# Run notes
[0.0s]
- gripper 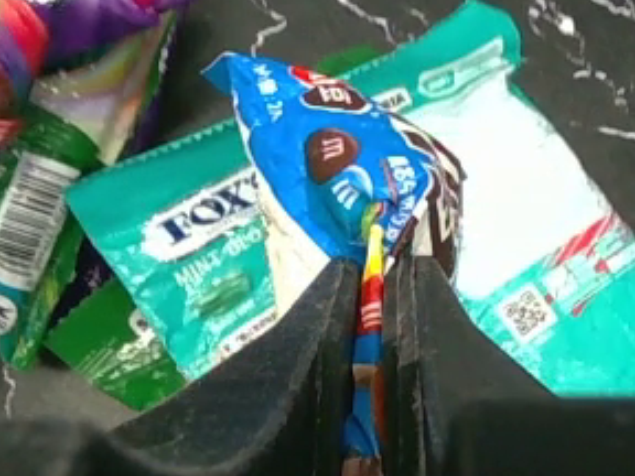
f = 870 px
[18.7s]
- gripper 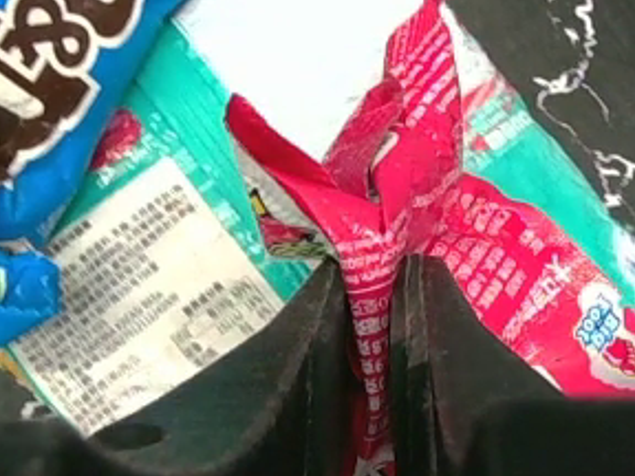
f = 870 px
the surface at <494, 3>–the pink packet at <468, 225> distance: 11 cm
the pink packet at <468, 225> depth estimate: 16 cm
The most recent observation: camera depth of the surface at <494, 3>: 25 cm
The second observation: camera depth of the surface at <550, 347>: 17 cm
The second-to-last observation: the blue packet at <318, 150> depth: 15 cm
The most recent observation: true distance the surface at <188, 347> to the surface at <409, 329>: 8 cm
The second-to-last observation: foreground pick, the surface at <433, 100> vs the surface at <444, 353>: The surface at <444, 353>
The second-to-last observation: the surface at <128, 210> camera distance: 24 cm
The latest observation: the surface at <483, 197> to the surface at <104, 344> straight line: 8 cm
